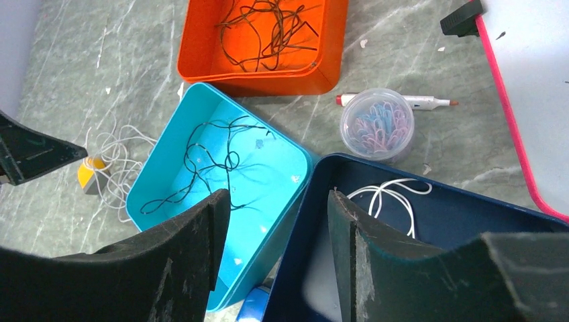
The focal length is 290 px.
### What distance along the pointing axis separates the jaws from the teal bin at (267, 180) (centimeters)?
~11.4 cm

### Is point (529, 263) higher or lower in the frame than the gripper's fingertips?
lower

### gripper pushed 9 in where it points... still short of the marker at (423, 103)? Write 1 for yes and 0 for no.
0

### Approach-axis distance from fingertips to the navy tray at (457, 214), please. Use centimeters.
~4.2 cm

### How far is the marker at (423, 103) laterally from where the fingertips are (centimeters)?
right by 12.9 cm

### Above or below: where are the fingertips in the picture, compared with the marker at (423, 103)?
below

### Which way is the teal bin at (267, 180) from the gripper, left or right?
left

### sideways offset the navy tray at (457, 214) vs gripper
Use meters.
right by 0.148 m

